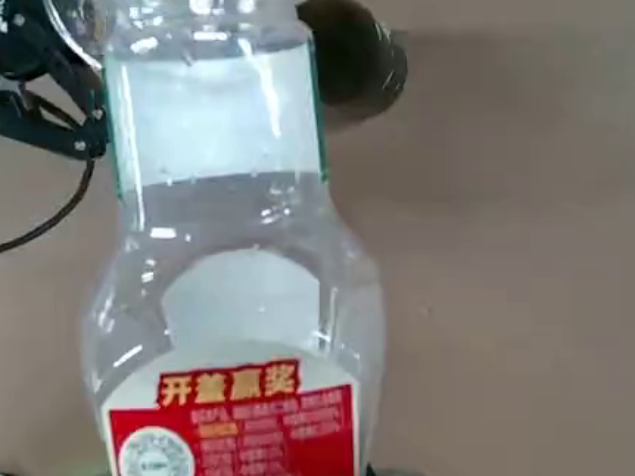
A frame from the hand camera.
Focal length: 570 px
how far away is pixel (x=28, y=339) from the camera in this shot ~749 millimeters
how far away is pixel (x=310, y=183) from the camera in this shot ~108 millimeters
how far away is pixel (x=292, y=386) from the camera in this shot ~95 millimeters
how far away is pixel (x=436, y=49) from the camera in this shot ~545 millimeters
